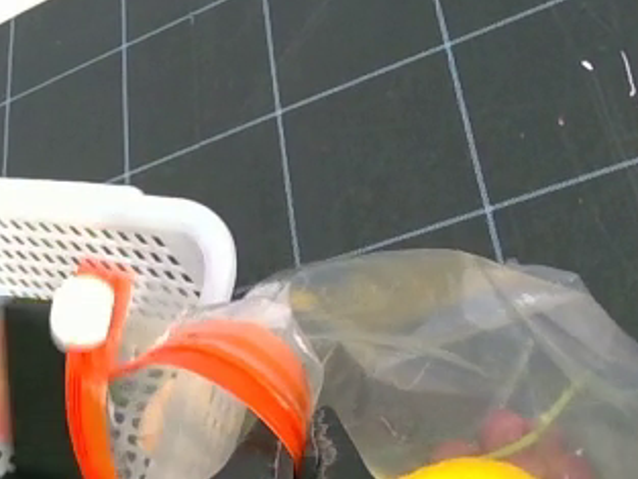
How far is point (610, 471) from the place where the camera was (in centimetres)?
32.0

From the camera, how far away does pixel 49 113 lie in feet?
1.888

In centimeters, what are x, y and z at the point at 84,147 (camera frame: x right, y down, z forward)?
(-15.7, -6.0, 54.4)

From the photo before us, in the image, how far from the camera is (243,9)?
53.7cm

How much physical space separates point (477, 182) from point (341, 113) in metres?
0.097

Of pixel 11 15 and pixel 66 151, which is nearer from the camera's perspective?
pixel 66 151

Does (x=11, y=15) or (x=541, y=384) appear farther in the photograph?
(x=11, y=15)

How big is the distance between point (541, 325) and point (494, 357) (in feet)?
0.092

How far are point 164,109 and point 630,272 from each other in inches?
12.20

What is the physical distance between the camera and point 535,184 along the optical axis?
1.299ft

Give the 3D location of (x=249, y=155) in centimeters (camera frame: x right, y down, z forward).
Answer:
(-4.1, -4.8, 48.0)

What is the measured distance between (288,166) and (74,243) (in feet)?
0.435

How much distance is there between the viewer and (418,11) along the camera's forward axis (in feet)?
1.555

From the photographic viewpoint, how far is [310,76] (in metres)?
0.487

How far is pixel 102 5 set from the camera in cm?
60.2

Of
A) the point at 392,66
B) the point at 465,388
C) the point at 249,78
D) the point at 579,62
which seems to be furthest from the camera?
the point at 249,78

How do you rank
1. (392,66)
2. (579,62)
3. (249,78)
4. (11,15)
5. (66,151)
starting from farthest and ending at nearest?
(11,15)
(66,151)
(249,78)
(392,66)
(579,62)

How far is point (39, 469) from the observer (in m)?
0.222

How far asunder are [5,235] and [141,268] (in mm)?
88

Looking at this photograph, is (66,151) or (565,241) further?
(66,151)

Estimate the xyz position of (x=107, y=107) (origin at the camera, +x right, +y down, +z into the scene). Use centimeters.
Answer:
(-14.3, -8.8, 55.2)

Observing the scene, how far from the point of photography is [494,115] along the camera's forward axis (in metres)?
0.423

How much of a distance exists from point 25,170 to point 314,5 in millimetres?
228
